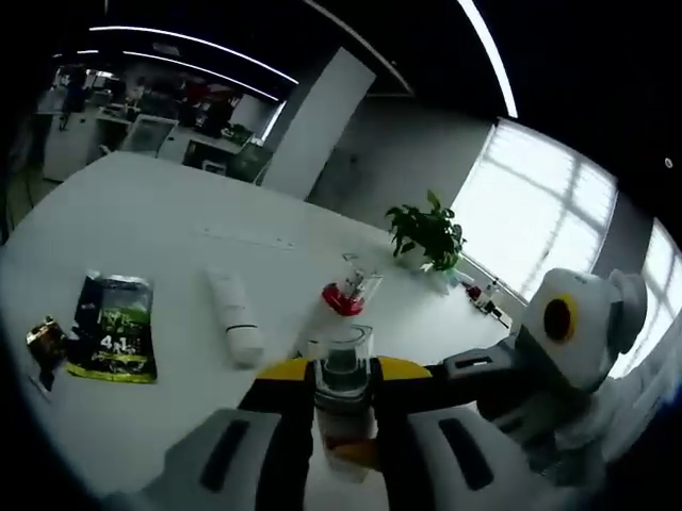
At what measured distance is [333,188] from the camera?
142.54 inches

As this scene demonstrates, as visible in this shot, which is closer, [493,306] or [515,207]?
[493,306]

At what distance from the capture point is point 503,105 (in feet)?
6.111

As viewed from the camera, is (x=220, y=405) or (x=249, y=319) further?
(x=249, y=319)

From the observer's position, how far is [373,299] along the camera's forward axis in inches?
21.50

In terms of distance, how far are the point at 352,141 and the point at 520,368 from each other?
395.5cm

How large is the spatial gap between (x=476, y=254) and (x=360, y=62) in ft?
9.593

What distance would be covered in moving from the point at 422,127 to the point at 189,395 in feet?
11.141

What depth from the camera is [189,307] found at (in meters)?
0.238

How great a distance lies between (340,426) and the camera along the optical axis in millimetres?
88

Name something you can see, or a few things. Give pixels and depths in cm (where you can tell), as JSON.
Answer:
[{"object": "smooth matt white counter", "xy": [160, 224], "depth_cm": 33.8}, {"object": "clear glossy plastic bottle", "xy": [344, 395]}]

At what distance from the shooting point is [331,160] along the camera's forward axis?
375.2 cm

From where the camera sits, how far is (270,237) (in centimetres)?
56.2

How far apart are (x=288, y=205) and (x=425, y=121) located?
2756mm

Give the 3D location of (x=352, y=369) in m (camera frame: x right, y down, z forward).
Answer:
(0.003, 0.052, 0.094)

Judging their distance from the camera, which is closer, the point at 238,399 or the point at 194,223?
the point at 238,399

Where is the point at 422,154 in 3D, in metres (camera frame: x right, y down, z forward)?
(1.006, -1.319, 2.622)

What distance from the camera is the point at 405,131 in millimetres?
2837
